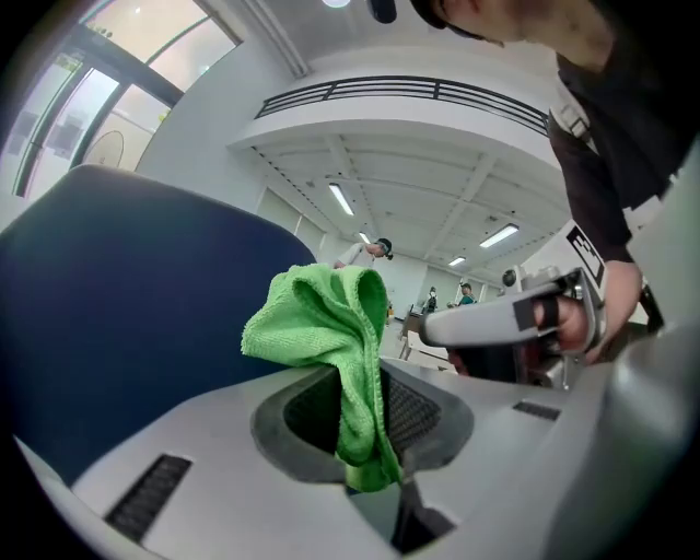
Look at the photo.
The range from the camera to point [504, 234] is 223.2 cm.
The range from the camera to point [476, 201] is 223.4 cm.
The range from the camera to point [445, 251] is 458.0 cm.
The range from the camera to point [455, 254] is 444.8 cm.
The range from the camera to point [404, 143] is 173.5 cm.
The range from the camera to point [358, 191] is 329.1 cm.
